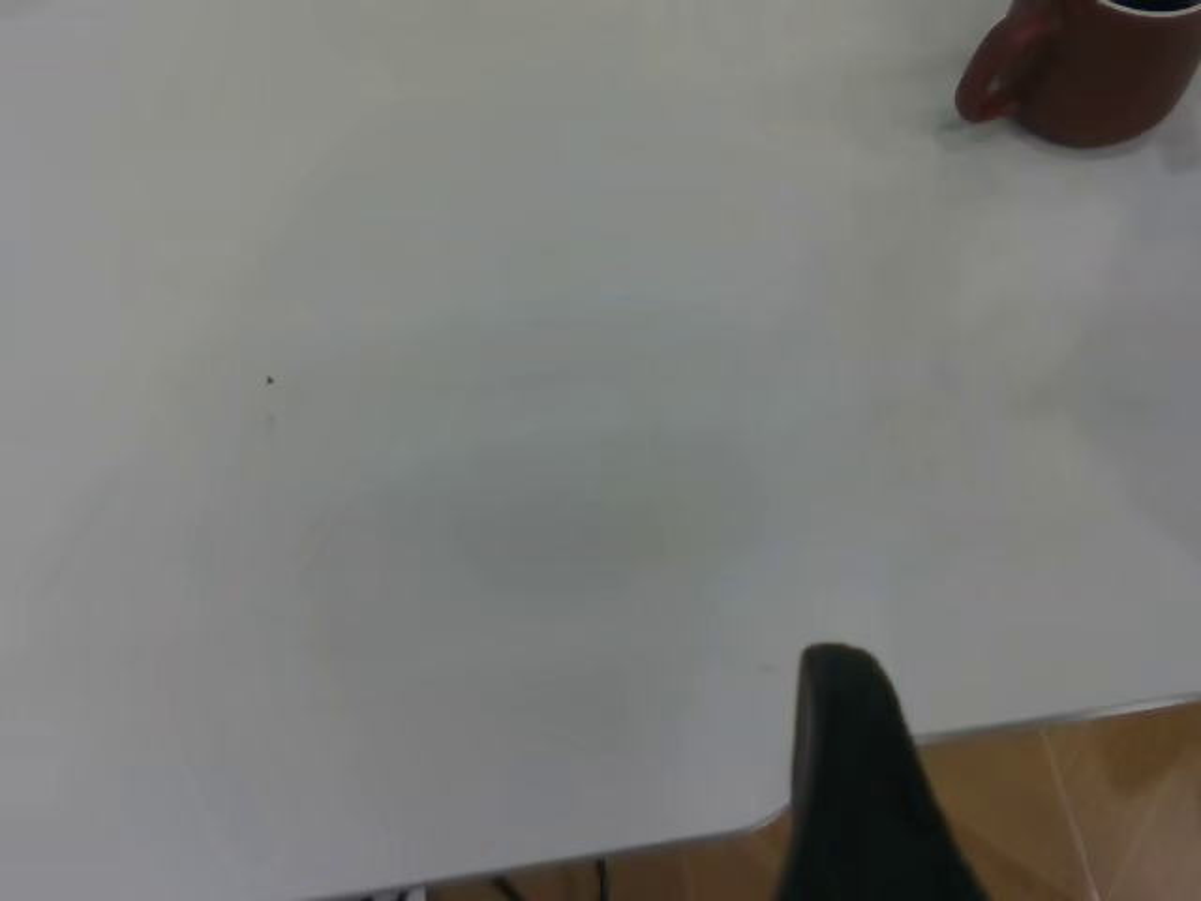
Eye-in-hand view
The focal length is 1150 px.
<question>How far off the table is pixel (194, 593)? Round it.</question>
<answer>It's 0 cm up.</answer>
